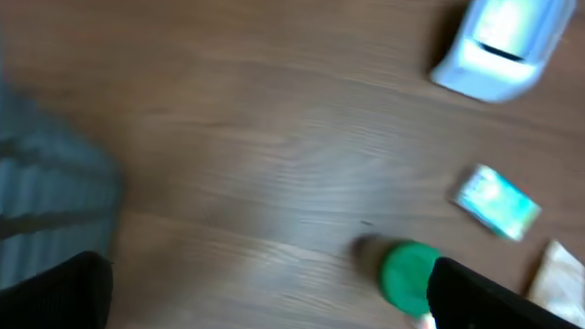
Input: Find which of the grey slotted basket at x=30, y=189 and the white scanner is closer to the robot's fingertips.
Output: The grey slotted basket is nearest.
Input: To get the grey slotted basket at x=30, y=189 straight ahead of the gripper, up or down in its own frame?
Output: Shift down.
